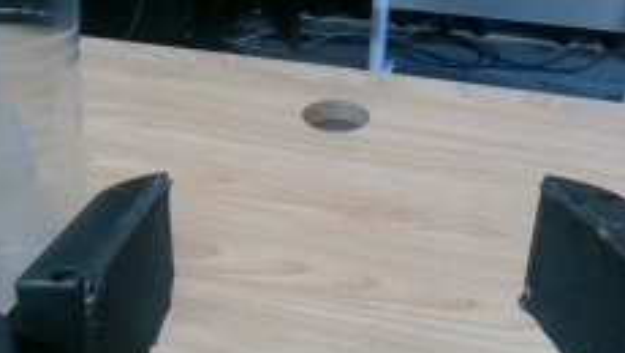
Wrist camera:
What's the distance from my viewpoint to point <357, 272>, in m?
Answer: About 0.303 m.
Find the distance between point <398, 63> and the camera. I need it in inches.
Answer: About 77.5 in.
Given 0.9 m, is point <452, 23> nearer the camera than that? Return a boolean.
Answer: False
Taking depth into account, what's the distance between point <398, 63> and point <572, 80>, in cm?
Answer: About 54.2 cm.
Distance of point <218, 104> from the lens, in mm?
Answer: About 455 mm.
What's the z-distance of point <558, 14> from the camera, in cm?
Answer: About 161.7 cm.
